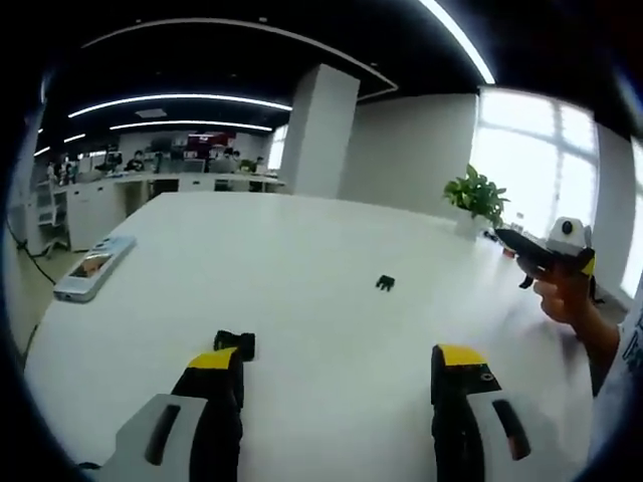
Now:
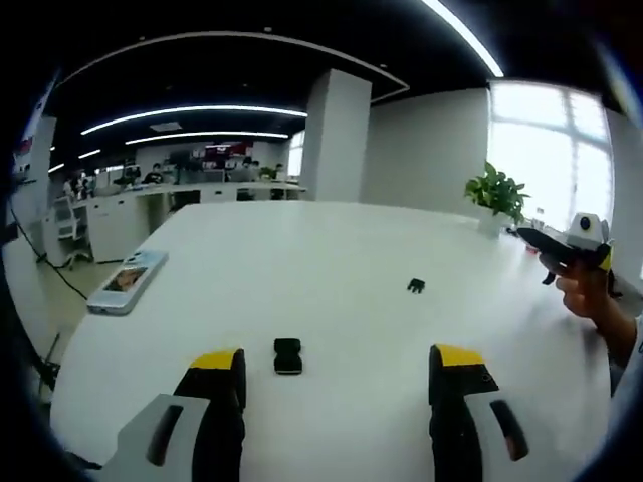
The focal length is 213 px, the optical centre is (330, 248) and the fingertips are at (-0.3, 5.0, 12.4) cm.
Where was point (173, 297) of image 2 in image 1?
[136, 284]
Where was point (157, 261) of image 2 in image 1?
[124, 247]
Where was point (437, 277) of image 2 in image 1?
[410, 277]
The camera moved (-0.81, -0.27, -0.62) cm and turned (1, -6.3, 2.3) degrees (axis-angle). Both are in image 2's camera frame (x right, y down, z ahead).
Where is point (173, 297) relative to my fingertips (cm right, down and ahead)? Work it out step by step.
In image 1: (136, 284)
Lens distortion: too large to triangulate
Depth ≈ 15.7 cm
Right of the camera ≈ -14.9 cm
Down from the camera ≈ 4.7 cm
Offset = (right, down, depth) − fingertips = (-14.9, 4.7, 15.7) − (-0.3, 5.0, 12.4) = (-14.6, -0.3, 3.3) cm
Would closing now pinch that exact spot? no
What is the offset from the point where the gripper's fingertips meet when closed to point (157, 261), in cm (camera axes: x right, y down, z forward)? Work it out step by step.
In image 1: (124, 247)
Lens distortion: too large to triangulate
Depth ≈ 20.3 cm
Right of the camera ≈ -22.1 cm
Down from the camera ≈ 1.7 cm
Offset = (right, down, depth) − fingertips = (-22.1, 1.7, 20.3) − (-0.3, 5.0, 12.4) = (-21.8, -3.3, 7.9) cm
Would closing now pinch that exact spot? no
